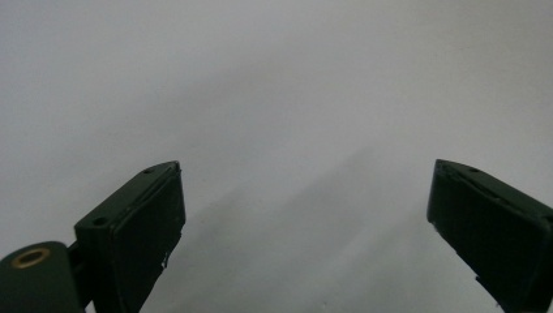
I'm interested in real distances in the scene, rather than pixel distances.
1. How far is point 382,86 from point 137,58?
It comes to 13.8 cm.
2. How far is point 282,180 from point 157,145?
It comes to 6.2 cm.
3. How far is point 184,37 from point 131,98?
It comes to 5.0 cm.
4. How far back from the lens is point 91,245?
It's about 5.9 cm away.
5. What depth would a depth sensor at the camera report for point 382,86?
About 15.7 cm.
6. How far does the camera sit from point 157,145?
Maybe 13.5 cm.
